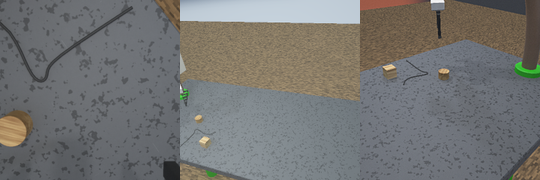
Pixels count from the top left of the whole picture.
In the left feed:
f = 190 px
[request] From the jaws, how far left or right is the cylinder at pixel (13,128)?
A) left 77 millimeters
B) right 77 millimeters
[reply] A) left 77 millimeters
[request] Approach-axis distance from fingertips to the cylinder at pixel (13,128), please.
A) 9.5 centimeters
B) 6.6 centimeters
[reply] A) 9.5 centimeters
